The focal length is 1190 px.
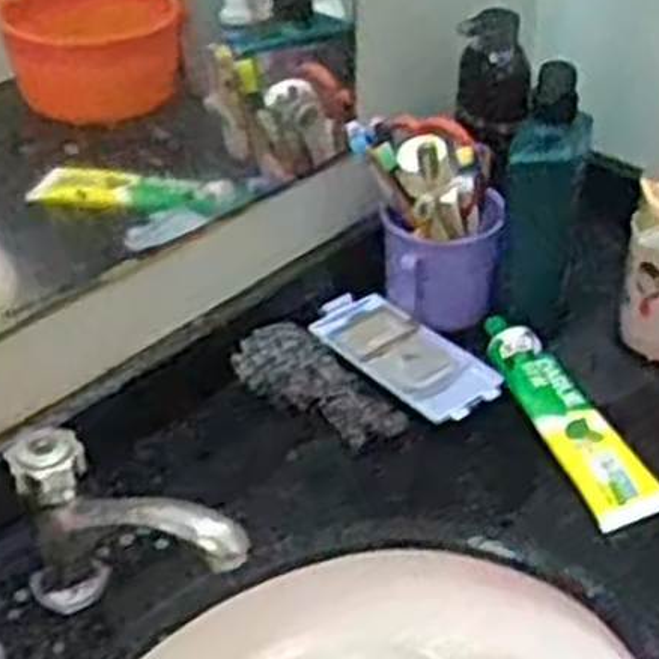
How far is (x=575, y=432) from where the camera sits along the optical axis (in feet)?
2.647

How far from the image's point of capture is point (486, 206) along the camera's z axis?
34.00 inches

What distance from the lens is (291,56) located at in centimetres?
95.2

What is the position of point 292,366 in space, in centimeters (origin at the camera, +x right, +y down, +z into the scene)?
(-2.5, 2.6, 86.0)

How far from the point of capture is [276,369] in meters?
0.859

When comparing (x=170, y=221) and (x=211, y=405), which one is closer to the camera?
(x=211, y=405)

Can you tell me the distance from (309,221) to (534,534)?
18.21 inches

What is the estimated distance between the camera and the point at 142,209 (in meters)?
1.046

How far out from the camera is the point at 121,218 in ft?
3.417

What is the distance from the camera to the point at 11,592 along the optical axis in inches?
29.23

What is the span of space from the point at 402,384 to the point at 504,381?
0.074 meters

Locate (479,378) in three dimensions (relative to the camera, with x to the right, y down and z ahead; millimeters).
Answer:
(108, 35, 846)

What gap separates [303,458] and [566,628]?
8.42 inches

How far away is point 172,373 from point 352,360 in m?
0.130

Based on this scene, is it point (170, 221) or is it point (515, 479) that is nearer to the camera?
point (515, 479)

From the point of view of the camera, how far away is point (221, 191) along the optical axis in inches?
41.18

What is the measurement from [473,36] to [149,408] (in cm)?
36.0

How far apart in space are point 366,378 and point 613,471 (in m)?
0.188

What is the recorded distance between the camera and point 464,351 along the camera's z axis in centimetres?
86.9

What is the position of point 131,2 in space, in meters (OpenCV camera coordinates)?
(-0.193, -0.323, 1.183)
